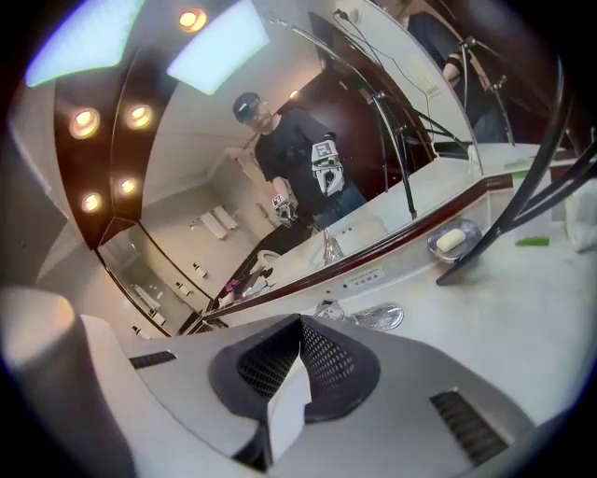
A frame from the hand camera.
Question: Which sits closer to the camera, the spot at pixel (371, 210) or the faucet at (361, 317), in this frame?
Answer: the faucet at (361, 317)

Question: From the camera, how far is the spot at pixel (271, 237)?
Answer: 197.2 centimeters

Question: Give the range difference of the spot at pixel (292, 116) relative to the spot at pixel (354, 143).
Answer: -41.5 centimeters

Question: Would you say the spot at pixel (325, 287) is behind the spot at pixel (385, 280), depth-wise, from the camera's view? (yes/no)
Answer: yes

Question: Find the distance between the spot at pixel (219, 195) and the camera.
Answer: 172.2 centimeters

